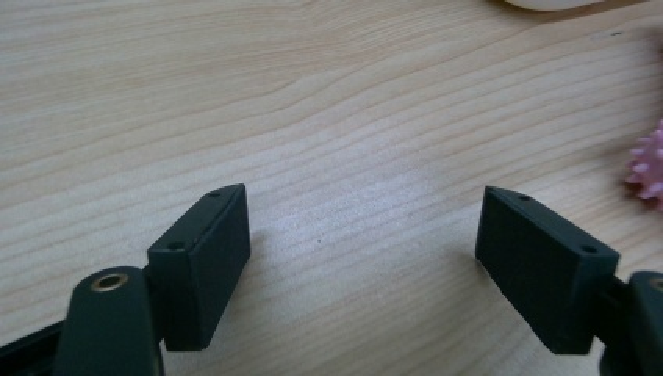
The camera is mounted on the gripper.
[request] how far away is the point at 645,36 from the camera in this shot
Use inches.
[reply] Its depth is about 6.3 inches.
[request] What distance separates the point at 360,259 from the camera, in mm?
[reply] The depth is 106 millimeters.
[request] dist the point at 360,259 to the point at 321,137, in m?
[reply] Roughly 0.048 meters in a straight line.
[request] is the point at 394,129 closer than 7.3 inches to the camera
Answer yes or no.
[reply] yes
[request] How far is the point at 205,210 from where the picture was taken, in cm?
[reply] Somewhere near 7.6 centimeters.
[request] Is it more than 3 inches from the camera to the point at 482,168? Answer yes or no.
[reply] yes
